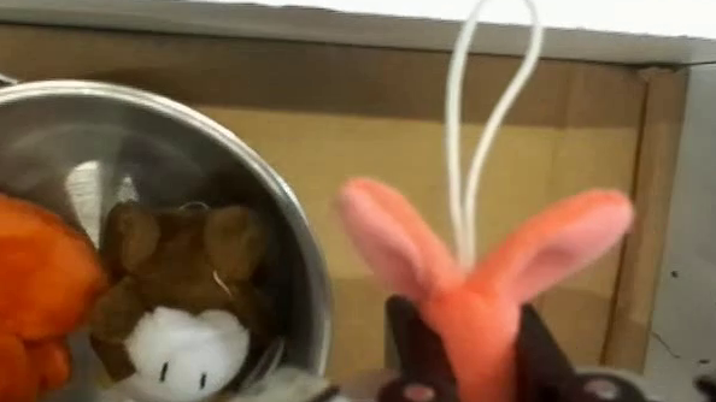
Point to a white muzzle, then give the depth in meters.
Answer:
(187, 352), 0.227 meters

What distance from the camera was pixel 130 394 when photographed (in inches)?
9.39

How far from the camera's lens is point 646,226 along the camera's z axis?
0.899ft

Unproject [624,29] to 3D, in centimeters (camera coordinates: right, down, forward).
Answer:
(5.9, -3.8, 20.3)

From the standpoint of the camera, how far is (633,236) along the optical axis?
0.277 m

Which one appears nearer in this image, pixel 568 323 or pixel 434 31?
pixel 434 31

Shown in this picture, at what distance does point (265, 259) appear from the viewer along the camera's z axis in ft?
0.764

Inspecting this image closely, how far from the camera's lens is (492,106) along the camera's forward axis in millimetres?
268

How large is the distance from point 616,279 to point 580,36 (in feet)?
0.318

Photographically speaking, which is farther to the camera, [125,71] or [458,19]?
[125,71]

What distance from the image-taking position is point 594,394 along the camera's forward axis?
0.414ft

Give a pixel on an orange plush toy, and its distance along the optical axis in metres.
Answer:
(0, 312), 0.218 metres

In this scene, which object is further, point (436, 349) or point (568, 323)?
point (568, 323)

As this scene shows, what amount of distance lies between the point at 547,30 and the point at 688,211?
0.284 feet

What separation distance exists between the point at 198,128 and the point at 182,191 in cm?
4.5

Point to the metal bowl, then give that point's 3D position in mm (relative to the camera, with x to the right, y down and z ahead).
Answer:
[36, 142], at (-86, -16, 235)

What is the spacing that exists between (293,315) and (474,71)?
93 millimetres

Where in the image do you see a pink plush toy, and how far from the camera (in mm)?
(477,348), 144 mm

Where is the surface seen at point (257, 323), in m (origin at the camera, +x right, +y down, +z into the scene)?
(-0.027, 0.033, 0.236)

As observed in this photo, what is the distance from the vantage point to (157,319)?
0.755 feet

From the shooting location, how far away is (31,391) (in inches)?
8.80
